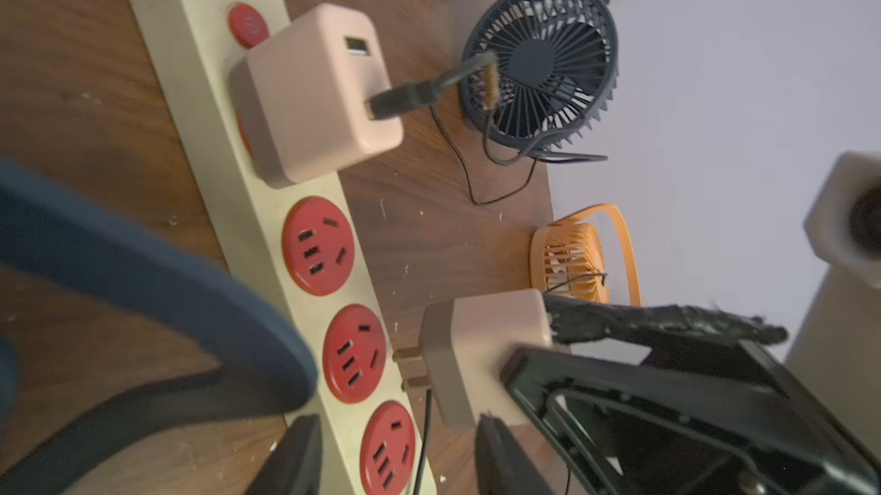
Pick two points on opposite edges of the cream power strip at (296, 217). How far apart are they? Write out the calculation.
True size: about 5.2 cm
Opposite edges: (221, 245), (345, 200)
Size in the image = sqrt((345 - 221)^2 + (245 - 200)^2) = 132 px
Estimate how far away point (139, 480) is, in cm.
12.4
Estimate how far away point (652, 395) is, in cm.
12.0
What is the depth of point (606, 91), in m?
0.299
